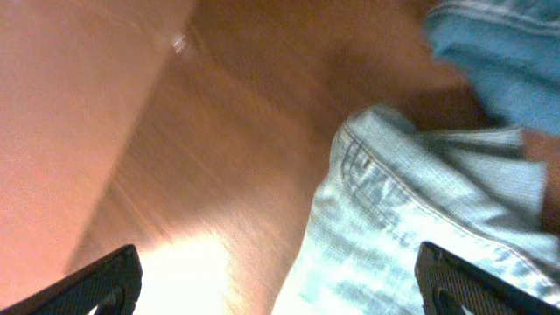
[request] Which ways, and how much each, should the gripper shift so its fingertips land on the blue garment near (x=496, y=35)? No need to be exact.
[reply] The fingertips need to go 132 millimeters right, 64 millimeters up and 116 millimeters forward.
